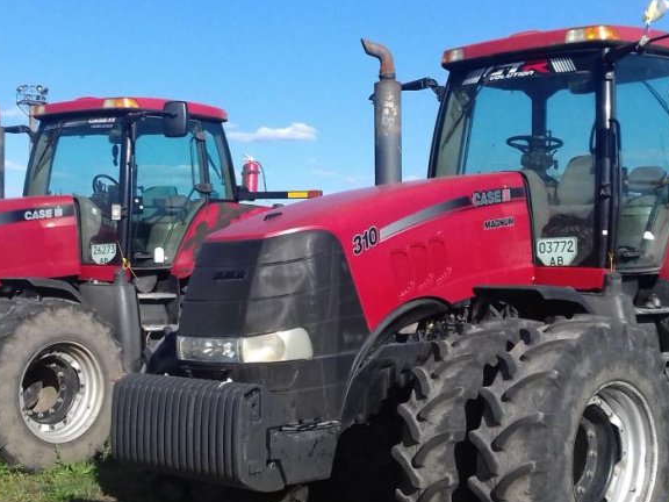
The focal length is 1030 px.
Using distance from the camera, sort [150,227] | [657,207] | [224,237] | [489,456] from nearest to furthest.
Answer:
[489,456]
[224,237]
[657,207]
[150,227]

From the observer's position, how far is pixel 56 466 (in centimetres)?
705

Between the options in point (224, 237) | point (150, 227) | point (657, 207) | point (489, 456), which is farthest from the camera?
point (150, 227)

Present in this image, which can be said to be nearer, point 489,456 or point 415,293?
point 489,456

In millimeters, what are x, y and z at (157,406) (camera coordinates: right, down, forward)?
(-790, 692, 4580)

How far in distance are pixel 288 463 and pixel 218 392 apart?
424 mm

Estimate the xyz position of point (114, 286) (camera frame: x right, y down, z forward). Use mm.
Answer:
(-1723, 277, 8029)

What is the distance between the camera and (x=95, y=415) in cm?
744

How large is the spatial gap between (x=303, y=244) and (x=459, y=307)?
107 centimetres

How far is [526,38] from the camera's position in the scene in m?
5.97

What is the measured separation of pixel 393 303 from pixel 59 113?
15.5 feet

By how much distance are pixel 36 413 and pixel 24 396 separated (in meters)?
0.15

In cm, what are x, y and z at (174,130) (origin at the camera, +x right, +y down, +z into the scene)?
(-112, -85, 724)

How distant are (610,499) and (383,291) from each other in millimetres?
1405

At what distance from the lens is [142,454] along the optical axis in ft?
15.2

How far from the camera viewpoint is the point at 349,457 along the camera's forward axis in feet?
16.4

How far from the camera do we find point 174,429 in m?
4.48

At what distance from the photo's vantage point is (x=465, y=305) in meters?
5.38

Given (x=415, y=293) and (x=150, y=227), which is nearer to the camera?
(x=415, y=293)

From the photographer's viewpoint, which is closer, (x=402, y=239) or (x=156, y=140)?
(x=402, y=239)

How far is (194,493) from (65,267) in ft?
11.4

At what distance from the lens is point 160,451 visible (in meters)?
4.54

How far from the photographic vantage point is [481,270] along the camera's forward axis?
5.42 m
